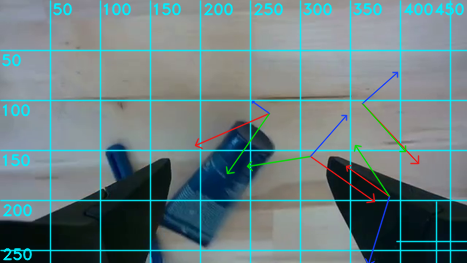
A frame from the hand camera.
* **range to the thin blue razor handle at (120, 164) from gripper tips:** 3.7in
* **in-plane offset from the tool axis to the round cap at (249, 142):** 0.1in to the left / 0.2in up
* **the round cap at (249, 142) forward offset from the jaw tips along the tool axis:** 0.9in
